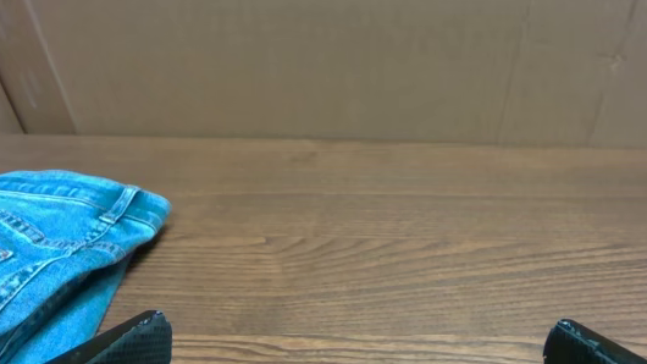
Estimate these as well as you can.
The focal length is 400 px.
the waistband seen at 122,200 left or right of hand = left
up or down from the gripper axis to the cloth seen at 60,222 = down
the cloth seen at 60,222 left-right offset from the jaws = left 258 mm
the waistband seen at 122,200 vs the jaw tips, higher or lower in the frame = higher
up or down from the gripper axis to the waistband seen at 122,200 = down
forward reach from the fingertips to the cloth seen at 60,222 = 220 mm
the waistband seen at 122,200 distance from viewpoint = 366 mm
